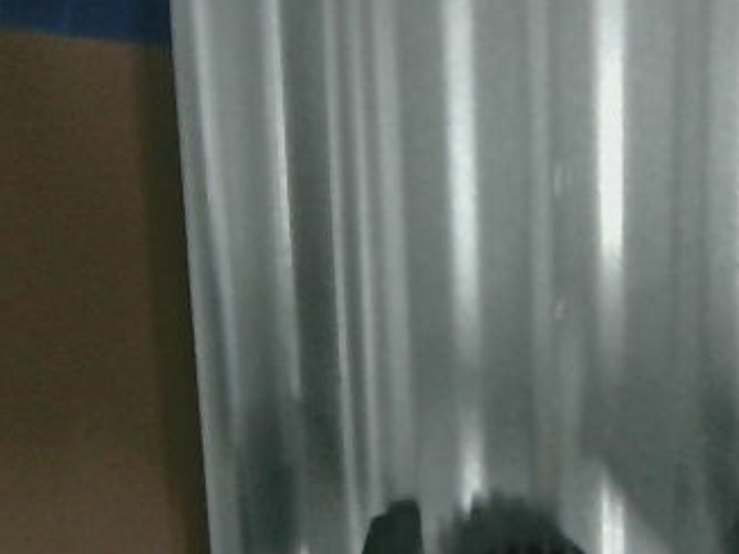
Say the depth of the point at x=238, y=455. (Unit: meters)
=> 0.156 m
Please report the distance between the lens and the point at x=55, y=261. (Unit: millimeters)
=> 158 mm
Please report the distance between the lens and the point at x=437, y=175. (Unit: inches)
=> 5.7 in
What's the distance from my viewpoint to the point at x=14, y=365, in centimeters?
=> 16.3 cm
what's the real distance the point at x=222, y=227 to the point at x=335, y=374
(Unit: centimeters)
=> 2.7 cm
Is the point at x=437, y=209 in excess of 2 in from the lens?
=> yes
